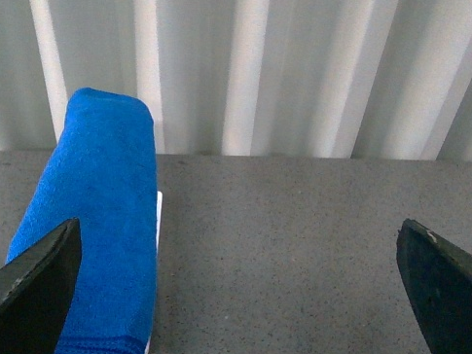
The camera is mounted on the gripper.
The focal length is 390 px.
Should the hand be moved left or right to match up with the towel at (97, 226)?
left

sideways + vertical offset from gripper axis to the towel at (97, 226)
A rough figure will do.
left: 0.09 m, down: 0.13 m

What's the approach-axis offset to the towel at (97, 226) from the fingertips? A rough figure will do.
0.16 m

